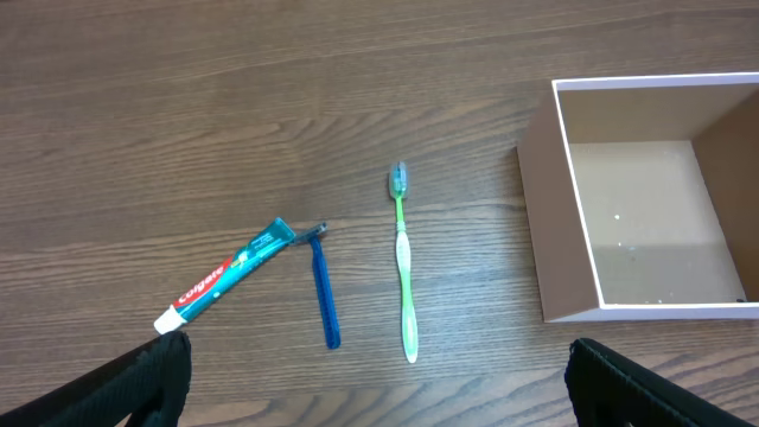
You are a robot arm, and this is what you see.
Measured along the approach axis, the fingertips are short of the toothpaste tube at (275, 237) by 259 millimeters.
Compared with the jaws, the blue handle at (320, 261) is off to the left.
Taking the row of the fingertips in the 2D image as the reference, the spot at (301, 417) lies below it.
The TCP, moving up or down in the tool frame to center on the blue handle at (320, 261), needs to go 130 millimeters down.
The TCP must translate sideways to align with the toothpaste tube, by 103 millimeters to the left.
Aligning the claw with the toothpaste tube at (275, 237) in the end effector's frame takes 103 millimeters to the left and 115 millimeters down.
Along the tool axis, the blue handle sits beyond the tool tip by 240 millimeters.
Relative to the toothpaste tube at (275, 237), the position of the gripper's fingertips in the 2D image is lower.
